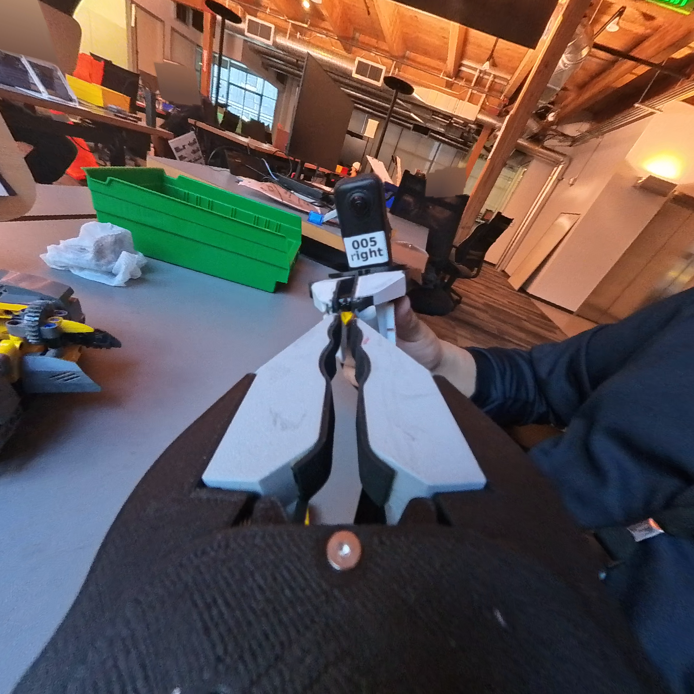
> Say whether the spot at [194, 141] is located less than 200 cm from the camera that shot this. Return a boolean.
false
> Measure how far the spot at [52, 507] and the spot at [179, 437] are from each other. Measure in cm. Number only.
17
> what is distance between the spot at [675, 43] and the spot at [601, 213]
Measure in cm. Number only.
176
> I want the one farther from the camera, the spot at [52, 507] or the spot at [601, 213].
spot at [601, 213]
